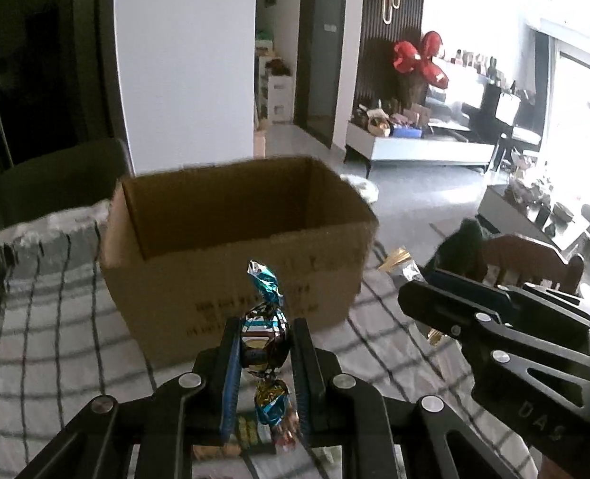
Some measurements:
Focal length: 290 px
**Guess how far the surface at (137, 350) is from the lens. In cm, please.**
27.4

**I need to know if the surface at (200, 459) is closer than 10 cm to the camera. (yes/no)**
no

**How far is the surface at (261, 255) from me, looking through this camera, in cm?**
21.4

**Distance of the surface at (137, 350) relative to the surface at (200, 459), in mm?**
143

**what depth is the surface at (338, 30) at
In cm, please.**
225.7

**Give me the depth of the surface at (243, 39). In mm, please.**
1035

